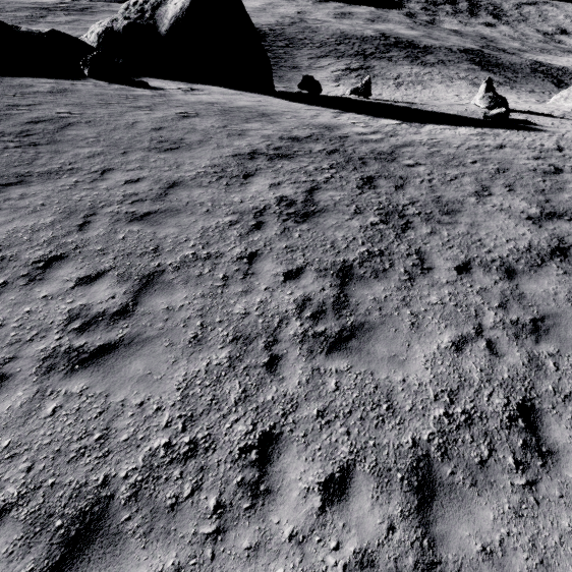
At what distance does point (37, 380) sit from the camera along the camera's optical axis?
5059 millimetres

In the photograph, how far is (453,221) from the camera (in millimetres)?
9209

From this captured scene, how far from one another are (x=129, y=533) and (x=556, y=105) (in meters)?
44.9

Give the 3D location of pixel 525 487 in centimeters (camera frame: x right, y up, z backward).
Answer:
(323, -270, -431)

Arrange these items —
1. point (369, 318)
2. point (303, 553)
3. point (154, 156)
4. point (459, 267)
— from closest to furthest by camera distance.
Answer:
1. point (303, 553)
2. point (369, 318)
3. point (459, 267)
4. point (154, 156)

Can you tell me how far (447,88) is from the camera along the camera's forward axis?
144ft

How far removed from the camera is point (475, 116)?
19.9m

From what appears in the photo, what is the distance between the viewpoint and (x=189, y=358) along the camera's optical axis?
5475mm

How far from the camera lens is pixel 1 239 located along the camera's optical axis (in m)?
7.29

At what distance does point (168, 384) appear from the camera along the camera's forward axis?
16.8 ft

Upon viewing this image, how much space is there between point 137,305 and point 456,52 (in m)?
88.3

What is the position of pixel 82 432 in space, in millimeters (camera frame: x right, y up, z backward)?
(-2745, -1978, -4552)

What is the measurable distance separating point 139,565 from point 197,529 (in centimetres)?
63

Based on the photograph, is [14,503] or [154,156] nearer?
[14,503]

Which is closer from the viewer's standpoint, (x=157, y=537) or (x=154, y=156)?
(x=157, y=537)

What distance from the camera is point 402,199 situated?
9.94 meters

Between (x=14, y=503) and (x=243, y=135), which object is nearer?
(x=14, y=503)

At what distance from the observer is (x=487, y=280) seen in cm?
742

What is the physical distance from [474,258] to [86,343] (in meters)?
8.60

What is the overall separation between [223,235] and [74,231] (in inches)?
132

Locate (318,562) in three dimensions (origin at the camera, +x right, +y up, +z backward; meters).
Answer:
(0.36, -3.08, -3.67)

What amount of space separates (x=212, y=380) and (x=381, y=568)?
126 inches

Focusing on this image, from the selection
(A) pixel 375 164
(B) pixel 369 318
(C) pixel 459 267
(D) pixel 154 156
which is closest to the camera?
(B) pixel 369 318
